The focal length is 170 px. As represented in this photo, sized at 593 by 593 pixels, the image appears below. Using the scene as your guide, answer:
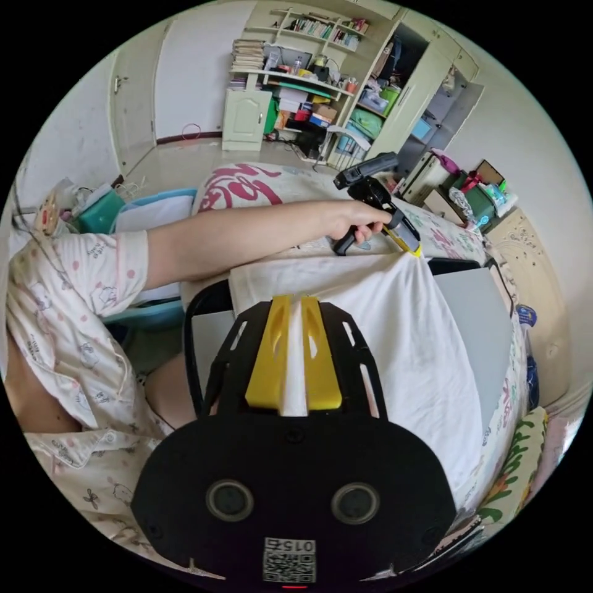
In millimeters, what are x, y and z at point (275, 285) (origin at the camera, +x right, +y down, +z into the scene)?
(-25, -21, 199)

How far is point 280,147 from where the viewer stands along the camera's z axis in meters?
2.196

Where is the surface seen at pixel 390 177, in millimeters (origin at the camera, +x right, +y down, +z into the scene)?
(1797, -2401, 2539)

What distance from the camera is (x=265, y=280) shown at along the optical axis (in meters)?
0.198

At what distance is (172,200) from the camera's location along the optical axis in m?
0.542

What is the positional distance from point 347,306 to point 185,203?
2.451 feet

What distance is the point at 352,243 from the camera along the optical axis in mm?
267

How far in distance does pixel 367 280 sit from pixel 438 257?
339 mm

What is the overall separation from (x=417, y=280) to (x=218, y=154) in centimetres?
282.0

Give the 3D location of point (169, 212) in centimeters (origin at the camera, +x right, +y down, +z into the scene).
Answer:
(-49.8, -35.3, 52.0)

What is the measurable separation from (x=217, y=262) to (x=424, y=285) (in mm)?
349

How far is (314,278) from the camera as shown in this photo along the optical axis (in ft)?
0.719

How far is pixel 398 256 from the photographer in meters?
0.300

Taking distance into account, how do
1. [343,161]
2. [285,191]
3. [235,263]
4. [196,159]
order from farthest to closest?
[343,161]
[196,159]
[285,191]
[235,263]

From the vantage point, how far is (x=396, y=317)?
0.741ft

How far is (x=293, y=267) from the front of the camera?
21.8cm

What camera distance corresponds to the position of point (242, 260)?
213mm

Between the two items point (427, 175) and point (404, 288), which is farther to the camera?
point (427, 175)

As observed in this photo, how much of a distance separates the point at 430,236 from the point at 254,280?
22.95 inches

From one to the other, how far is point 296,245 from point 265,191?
0.526 ft

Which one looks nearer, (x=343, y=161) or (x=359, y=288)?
(x=359, y=288)

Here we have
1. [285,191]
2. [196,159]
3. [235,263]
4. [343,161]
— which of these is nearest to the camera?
[235,263]

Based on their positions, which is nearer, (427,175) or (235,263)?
(235,263)
